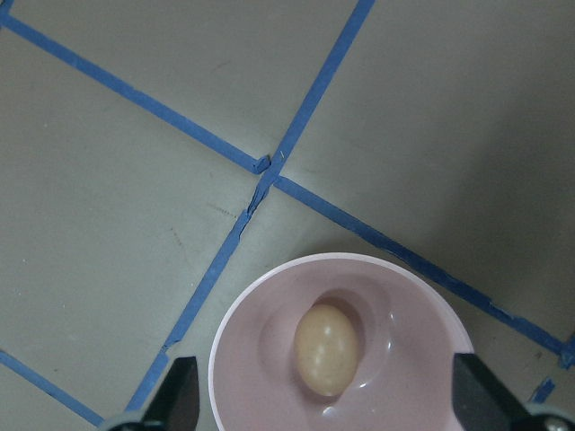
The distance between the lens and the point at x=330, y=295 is 0.277 m.
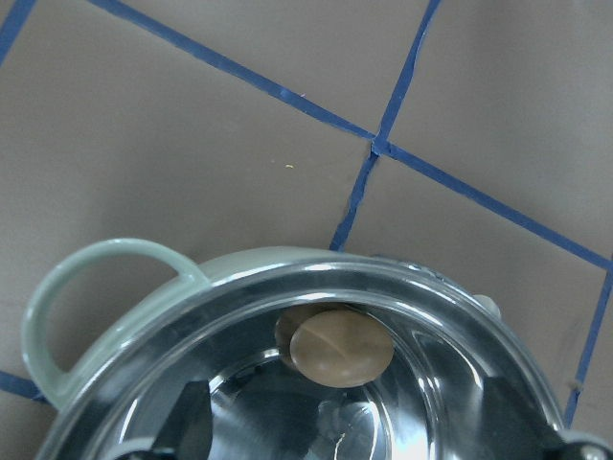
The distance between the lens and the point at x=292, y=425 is 0.294 m.
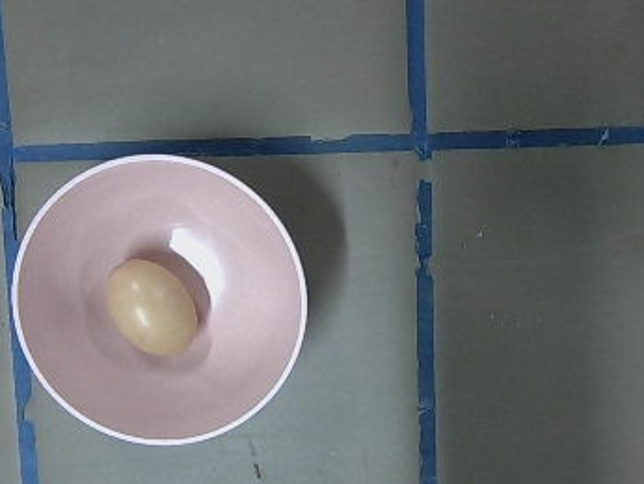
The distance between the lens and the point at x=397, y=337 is 0.507 m.
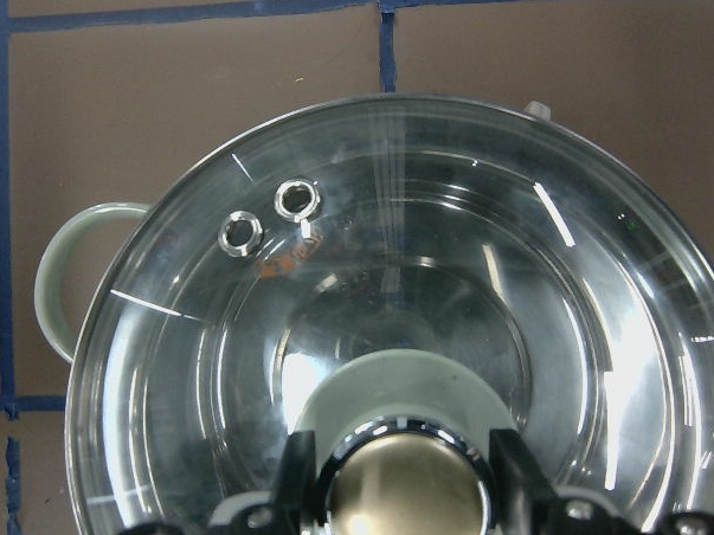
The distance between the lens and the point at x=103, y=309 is 0.197 m.
